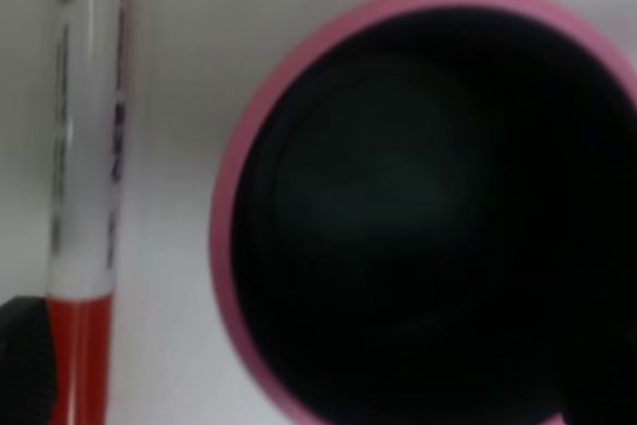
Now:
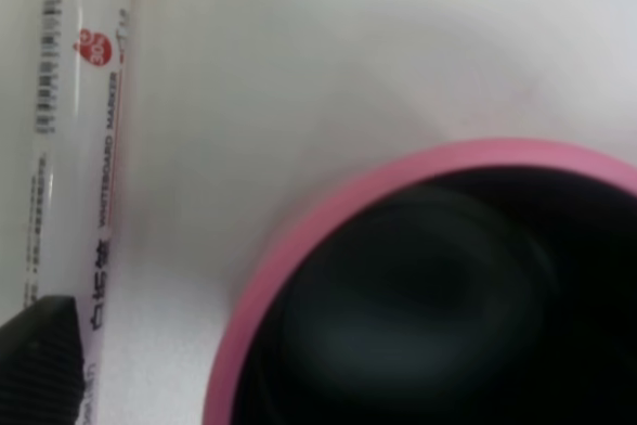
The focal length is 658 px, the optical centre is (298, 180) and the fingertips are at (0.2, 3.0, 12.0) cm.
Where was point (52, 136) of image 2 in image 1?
[74, 5]
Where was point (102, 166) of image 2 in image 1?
[117, 35]
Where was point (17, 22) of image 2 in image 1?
out of view
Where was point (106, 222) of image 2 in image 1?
[122, 87]
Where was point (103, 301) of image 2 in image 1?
[121, 156]
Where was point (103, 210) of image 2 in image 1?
[119, 76]
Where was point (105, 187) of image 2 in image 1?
[120, 55]
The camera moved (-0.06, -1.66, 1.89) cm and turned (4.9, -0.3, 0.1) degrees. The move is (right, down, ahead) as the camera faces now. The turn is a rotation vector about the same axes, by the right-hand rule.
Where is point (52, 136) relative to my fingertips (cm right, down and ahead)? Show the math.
Match in image 1: (74, 5)
Lens distortion: small
With the camera's turn undone = (74, 5) rotated by (-4.9, 0.3, -0.1) degrees = (82, 65)
Parallax in y = 65 - 136 = -71 px
Pixels from centre = 65 - 180 = -115 px
Depth = (focal length × move down - pixels from centre × move ahead) / parallax = (658 × (-1.66) - (-115) × 1.89) / (-71) = (-1092.28 - (-217.35)) / (-71) = -874.93 / (-71) = 12.3 cm
Right of the camera = (x - centre x) × depth / focal length = (52 - 298) × 12.3 / 658 = -4.6 cm
Down from the camera = (y - centre y) × depth / focal length = (136 - 180) × 12.3 / 658 = -0.8 cm
Offset = (right, down, depth) - fingertips = (-4.6, -0.8, 12.3) - (0.2, 3.0, 12.0) = (-4.8, -3.8, 0.3) cm
Between the fingers? no
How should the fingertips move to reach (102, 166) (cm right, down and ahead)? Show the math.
Match in image 1: (117, 35)
Lens distortion: small
With the camera's turn undone = (117, 35) rotated by (-4.9, 0.3, -0.1) degrees = (123, 94)
Parallax in y = 94 - 166 = -72 px
Pixels from centre = 94 - 180 = -86 px
Depth = (focal length × move down - pixels from centre × move ahead) / parallax = (658 × (-1.66) - (-86) × 1.89) / (-72) = (-1092.28 - (-162.54)) / (-72) = -929.74 / (-72) = 12.9 cm
Right of the camera = (x - centre x) × depth / focal length = (102 - 298) × 12.9 / 658 = -3.8 cm
Down from the camera = (y - centre y) × depth / focal length = (166 - 180) × 12.9 / 658 = -0.3 cm
Offset = (right, down, depth) - fingertips = (-3.8, -0.3, 12.9) - (0.2, 3.0, 12.0) = (-4.0, -3.3, 0.9) cm
Between the fingers? no
